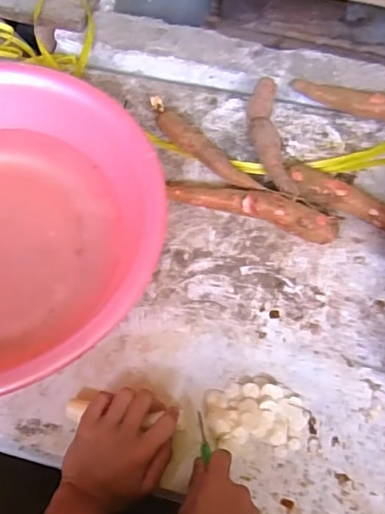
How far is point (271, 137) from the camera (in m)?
0.666
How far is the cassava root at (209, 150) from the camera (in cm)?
68.9
